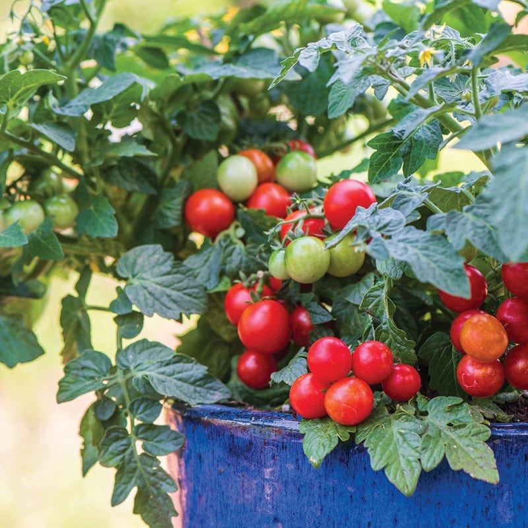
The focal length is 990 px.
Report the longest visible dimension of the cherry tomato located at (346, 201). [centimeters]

2.8 cm

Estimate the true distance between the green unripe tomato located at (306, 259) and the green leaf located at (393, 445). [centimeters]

11.0 cm

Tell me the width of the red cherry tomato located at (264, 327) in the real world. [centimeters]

3.0 cm

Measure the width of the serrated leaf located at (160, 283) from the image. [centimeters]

3.8 cm

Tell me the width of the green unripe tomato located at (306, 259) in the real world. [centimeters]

2.4 cm

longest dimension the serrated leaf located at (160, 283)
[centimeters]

5.9 cm

